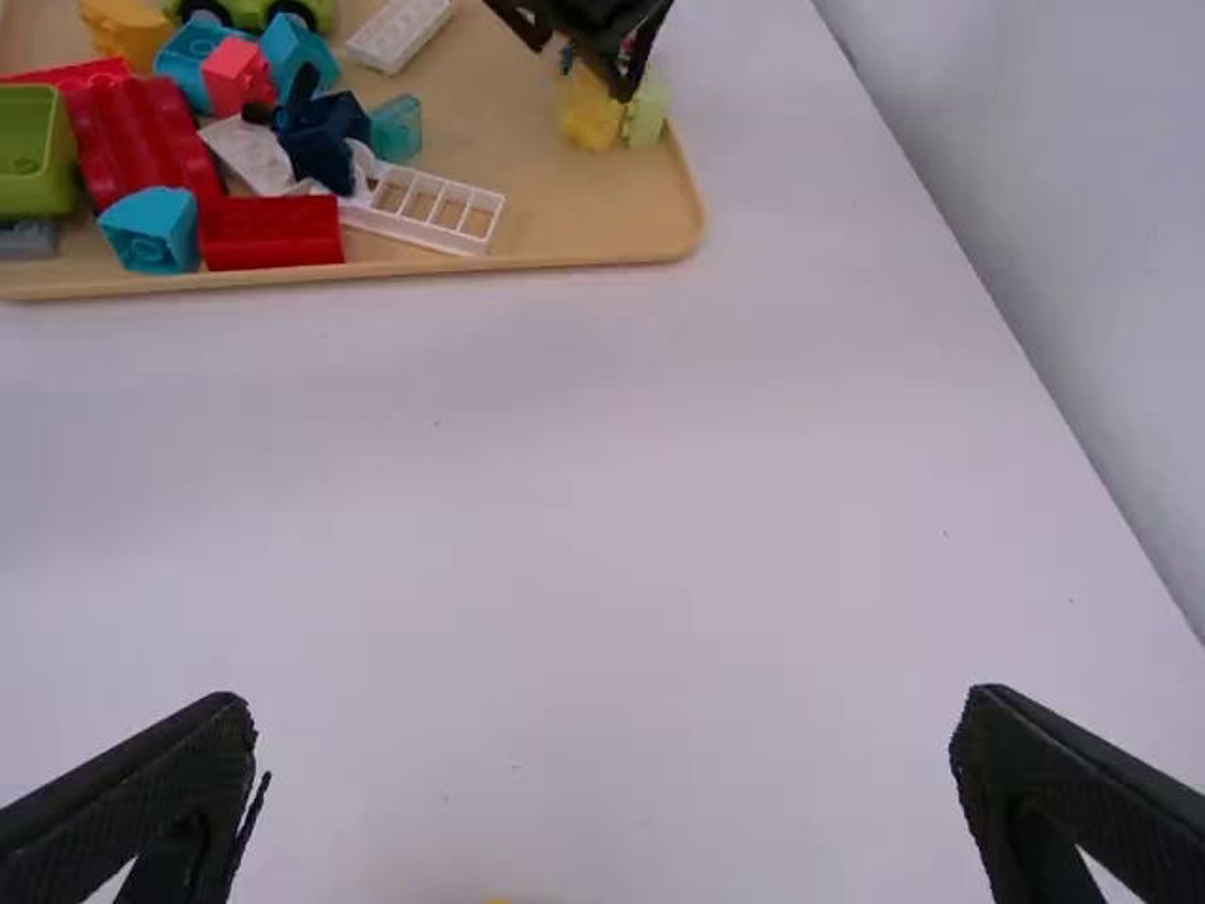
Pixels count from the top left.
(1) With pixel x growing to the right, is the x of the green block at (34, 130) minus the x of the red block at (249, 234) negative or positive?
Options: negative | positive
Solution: negative
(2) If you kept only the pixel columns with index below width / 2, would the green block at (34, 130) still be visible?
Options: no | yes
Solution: yes
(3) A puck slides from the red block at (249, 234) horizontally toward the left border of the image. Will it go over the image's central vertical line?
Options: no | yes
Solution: no
